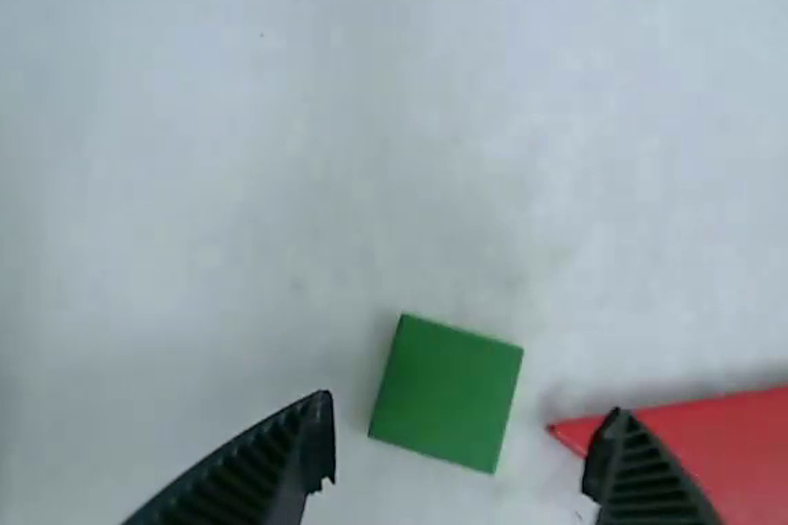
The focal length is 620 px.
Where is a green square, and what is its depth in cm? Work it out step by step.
Position in the image: (444, 392)
Edges: (429, 457), (465, 330)
Apparent size = sqrt((465 - 429)^2 + (457 - 330)^2) = 132 px
Real size ≈ 3.6 cm
Depth = focal length * real size / apparent size = 620 * 3.6 / 132 = 16.9 cm
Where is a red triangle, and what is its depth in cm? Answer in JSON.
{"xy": [721, 464], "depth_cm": 16.9}
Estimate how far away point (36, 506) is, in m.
0.177
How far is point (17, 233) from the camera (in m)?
0.186
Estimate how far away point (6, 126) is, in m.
0.189
